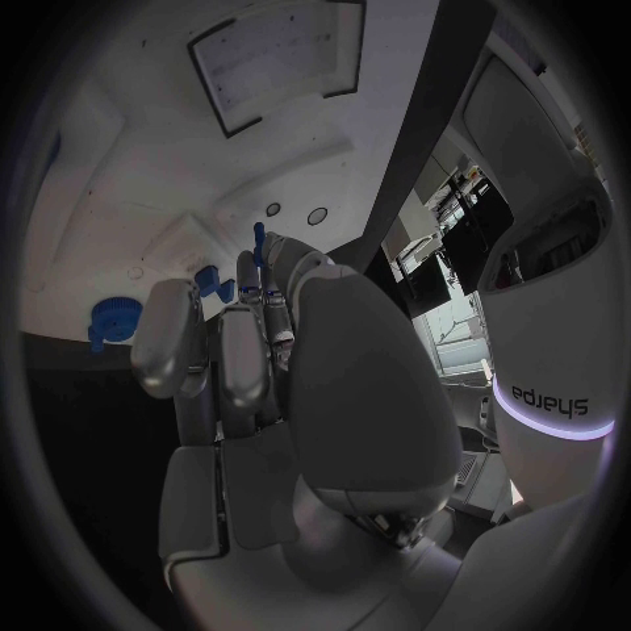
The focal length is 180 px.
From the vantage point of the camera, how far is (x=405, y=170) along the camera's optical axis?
0.168 meters

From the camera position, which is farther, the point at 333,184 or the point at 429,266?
the point at 429,266

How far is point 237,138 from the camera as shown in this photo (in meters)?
0.075

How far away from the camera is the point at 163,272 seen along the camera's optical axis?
4.76 inches

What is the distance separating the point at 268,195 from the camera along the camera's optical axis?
11.7cm

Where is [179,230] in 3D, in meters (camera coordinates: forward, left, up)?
(0.101, 0.095, 0.048)

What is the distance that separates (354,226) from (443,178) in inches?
37.10

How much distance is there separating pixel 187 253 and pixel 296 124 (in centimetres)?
11.4

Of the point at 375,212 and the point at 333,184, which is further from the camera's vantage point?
the point at 375,212

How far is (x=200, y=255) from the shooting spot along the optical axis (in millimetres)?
133

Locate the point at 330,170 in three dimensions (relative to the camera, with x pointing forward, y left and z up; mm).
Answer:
(122, -15, 92)

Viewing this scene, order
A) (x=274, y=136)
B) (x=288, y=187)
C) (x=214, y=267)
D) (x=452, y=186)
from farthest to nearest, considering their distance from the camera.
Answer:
1. (x=452, y=186)
2. (x=214, y=267)
3. (x=288, y=187)
4. (x=274, y=136)

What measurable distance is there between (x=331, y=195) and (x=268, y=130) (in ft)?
0.272

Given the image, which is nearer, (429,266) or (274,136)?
(274,136)

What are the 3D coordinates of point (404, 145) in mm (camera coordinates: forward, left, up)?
(131, -92, 135)

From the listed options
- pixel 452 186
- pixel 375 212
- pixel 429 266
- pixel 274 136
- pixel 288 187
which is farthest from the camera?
pixel 429 266

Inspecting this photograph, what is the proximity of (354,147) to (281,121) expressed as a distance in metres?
0.065

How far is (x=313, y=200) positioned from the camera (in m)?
0.144

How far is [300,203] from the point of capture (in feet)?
0.459

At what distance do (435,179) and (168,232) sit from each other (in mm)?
1173

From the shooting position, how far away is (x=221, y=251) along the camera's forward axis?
145 millimetres

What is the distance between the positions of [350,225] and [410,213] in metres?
1.406

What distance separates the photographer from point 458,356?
10.468ft
